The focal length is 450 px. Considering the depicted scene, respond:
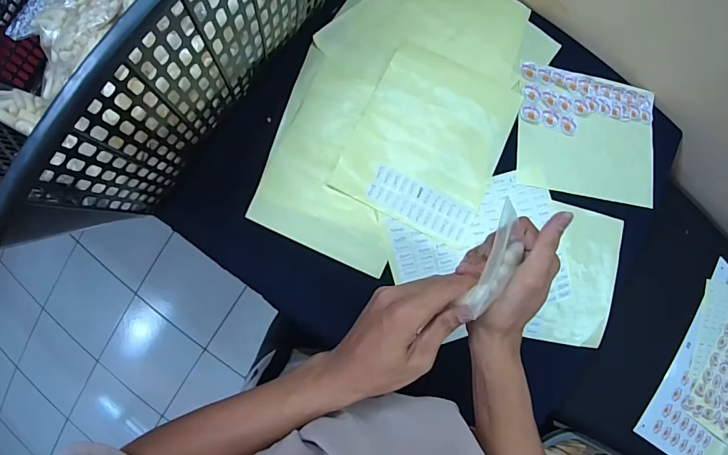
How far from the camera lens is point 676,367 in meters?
0.568

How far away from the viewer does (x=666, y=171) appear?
52.3 centimetres

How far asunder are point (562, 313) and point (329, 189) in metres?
0.311

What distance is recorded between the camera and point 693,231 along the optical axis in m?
0.563

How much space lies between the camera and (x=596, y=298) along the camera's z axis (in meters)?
0.496

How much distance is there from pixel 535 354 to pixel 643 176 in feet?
0.908

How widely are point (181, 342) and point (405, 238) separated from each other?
1.163 meters

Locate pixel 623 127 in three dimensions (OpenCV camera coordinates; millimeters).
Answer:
(349, -132, 518)

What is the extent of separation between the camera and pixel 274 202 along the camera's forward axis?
496mm

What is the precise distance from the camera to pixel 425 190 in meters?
0.501

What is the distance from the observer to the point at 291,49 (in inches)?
19.90

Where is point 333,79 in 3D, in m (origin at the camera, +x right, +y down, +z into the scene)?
(-0.035, -0.175, 0.508)

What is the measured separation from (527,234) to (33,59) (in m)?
0.668

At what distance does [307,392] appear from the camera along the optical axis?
0.340m

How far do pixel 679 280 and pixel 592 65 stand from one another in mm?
343

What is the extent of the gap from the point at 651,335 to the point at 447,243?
0.352m

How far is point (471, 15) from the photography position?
20.79 inches

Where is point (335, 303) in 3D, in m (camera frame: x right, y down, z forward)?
(-0.032, 0.087, 0.507)
